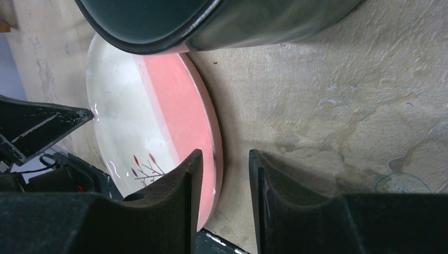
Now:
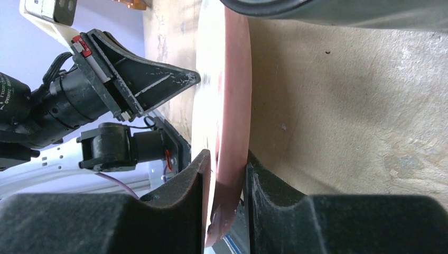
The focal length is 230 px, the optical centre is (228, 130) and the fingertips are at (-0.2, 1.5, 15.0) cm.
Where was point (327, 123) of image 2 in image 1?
[229, 121]
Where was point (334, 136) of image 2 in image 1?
[236, 131]
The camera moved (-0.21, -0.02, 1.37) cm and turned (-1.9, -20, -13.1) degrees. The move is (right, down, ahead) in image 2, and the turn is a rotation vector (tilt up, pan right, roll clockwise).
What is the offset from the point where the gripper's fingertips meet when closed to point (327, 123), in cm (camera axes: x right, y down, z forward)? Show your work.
Same point in image 1: (229, 121)
Lens distortion: small
With the camera's turn undone = (229, 121) rotated by (1.9, 20, 13.1) degrees = (315, 123)
Shift in x = 315 - 327 = -12 px
Pixels from centre = 315 - 228 = 87 px
Depth = (focal length * move right - pixels from centre * move ahead) / shift = (230 * (-0.21) - 87 * 1.37) / (-12) = (-48.3 - 119.19) / (-12) = -167.49 / (-12) = 14.0 cm
Right of the camera = (x - centre x) * depth / focal length = (327 - 228) * 14.0 / 230 = 6.0 cm
Down from the camera = (y - centre y) * depth / focal length = (123 - 130) * 14.0 / 230 = -0.4 cm
From the fingertips = (right, down, depth) - fingertips = (6.0, -0.4, 14.0) - (-0.2, 1.5, 15.0) = (6.2, -1.9, -1.0) cm
Between the fingers? no
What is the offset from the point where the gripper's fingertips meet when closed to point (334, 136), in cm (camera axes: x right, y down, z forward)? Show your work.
Same point in image 1: (236, 131)
Lens distortion: small
With the camera's turn undone = (236, 131) rotated by (1.9, 20, 13.1) degrees = (321, 135)
Shift in x = 321 - 334 = -13 px
Pixels from centre = 321 - 228 = 93 px
Depth = (focal length * move right - pixels from centre * move ahead) / shift = (230 * (-0.21) - 93 * 1.37) / (-13) = (-48.3 - 127.41) / (-13) = -175.71 / (-13) = 13.5 cm
Right of the camera = (x - centre x) * depth / focal length = (334 - 228) * 13.5 / 230 = 6.2 cm
Down from the camera = (y - centre y) * depth / focal length = (136 - 130) * 13.5 / 230 = 0.4 cm
From the fingertips = (right, down, depth) - fingertips = (6.2, 0.4, 13.5) - (-0.2, 1.5, 15.0) = (6.4, -1.1, -1.5) cm
Between the fingers? no
